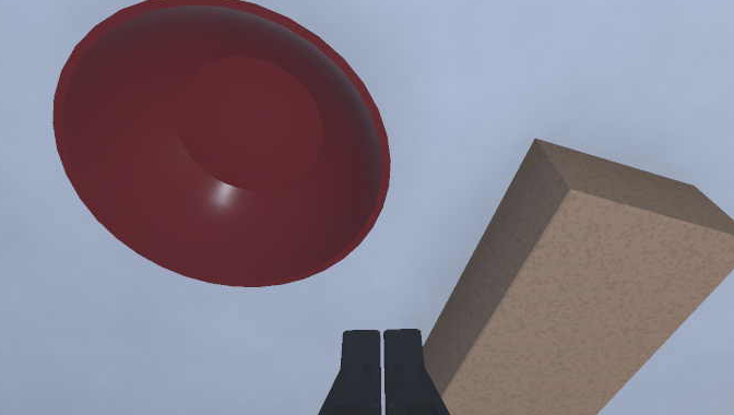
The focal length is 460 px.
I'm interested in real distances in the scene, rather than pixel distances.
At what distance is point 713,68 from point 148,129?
22.7cm

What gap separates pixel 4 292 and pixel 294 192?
17.0 cm

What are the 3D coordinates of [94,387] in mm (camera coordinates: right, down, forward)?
(-167, 110, 294)

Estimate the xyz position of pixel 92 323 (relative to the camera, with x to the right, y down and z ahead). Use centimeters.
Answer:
(-15.1, 6.4, 26.2)

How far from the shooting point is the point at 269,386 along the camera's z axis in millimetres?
292

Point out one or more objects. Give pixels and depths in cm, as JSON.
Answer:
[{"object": "bowl", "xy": [221, 140], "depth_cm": 19.3}, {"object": "box", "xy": [572, 295], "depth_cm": 18.7}]

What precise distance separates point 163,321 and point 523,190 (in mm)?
204

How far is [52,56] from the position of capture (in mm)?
178

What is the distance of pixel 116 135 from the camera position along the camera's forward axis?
0.17 m

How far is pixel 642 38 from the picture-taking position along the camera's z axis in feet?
0.56

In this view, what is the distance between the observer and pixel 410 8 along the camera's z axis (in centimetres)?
16.5

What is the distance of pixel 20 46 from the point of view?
0.18 m

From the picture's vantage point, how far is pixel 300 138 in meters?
0.19

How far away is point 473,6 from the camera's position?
16.4 cm
